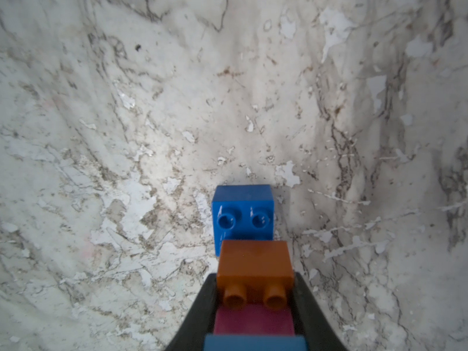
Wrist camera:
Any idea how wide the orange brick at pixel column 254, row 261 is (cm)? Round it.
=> Close to 3 centimeters.
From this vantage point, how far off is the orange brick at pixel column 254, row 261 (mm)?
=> The depth is 81 millimeters.
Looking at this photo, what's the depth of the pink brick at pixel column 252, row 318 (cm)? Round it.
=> Looks like 7 centimeters.
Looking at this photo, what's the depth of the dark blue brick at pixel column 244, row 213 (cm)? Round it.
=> About 10 centimeters from the camera.
